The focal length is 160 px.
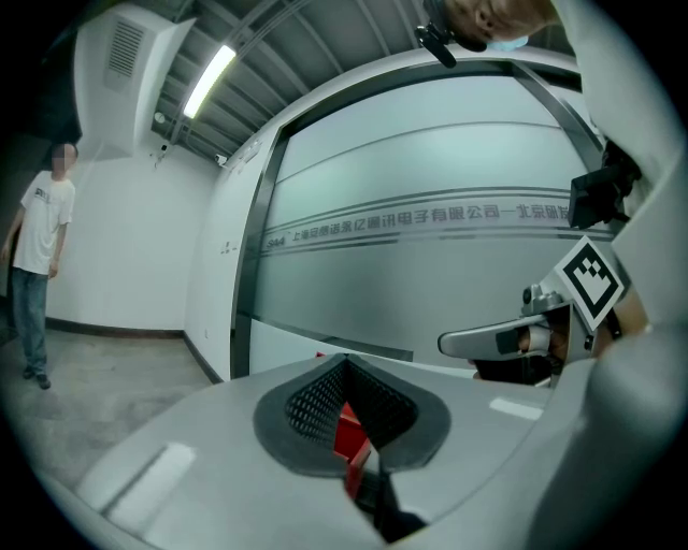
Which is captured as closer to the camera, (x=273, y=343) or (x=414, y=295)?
(x=414, y=295)

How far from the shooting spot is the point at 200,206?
7.286 feet

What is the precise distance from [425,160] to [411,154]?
0.085m

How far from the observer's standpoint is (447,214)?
20.63 inches

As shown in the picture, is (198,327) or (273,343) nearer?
(273,343)

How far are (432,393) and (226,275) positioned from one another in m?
1.579

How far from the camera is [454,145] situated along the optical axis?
527mm

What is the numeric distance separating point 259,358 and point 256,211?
3.466 feet

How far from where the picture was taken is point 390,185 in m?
0.664

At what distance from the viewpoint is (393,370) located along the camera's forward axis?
82 millimetres

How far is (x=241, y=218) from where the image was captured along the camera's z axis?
1.260 meters

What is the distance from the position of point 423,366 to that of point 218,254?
191.2 centimetres

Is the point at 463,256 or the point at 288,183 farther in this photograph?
the point at 288,183

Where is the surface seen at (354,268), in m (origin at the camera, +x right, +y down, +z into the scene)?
(0.046, -0.023, 0.690)

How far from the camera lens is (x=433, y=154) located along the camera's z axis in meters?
0.575

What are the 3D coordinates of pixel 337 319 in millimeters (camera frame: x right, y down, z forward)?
(-29, 202, 690)

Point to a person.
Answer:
(40, 258)

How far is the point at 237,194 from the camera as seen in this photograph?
147.8cm
